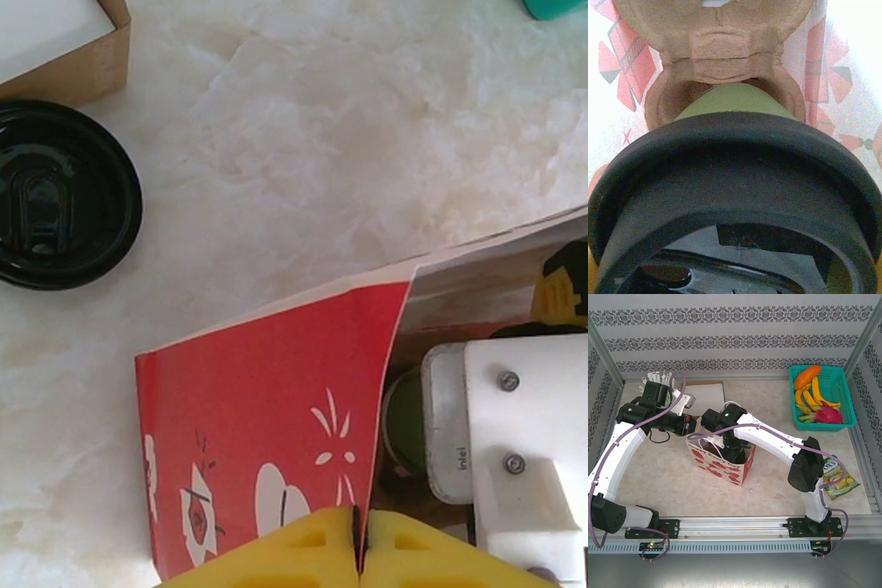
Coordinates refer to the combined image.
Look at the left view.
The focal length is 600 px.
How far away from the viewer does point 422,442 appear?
0.887 feet

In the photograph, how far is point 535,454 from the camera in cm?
14.0

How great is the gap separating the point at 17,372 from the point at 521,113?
39.5 centimetres

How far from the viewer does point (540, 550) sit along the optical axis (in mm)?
121

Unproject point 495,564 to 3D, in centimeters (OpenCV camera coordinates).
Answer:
(2.5, 3.4, 7.0)

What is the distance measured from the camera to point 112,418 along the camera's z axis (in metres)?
0.326

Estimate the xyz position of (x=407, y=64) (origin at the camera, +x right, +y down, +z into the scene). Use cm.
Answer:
(8.3, -16.7, 43.7)

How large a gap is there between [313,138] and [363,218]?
0.204ft

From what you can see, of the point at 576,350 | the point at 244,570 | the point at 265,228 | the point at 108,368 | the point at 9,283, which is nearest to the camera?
the point at 244,570

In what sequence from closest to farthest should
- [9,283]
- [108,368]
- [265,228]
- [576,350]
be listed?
[576,350] → [9,283] → [108,368] → [265,228]

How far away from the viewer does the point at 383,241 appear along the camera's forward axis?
1.309 feet

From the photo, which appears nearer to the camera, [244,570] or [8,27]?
[244,570]

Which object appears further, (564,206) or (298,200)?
(564,206)

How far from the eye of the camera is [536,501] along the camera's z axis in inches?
5.10

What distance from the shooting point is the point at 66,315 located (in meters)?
0.331

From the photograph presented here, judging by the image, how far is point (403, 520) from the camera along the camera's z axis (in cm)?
8.4

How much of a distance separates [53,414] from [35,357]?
0.103 feet

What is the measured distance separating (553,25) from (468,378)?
0.462 meters

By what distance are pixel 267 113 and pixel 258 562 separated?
0.353 m

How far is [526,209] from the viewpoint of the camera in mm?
443

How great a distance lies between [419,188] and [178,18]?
0.188m

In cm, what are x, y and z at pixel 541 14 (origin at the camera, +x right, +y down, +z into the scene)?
(20.1, -22.8, 47.7)

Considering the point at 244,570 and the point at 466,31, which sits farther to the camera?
the point at 466,31
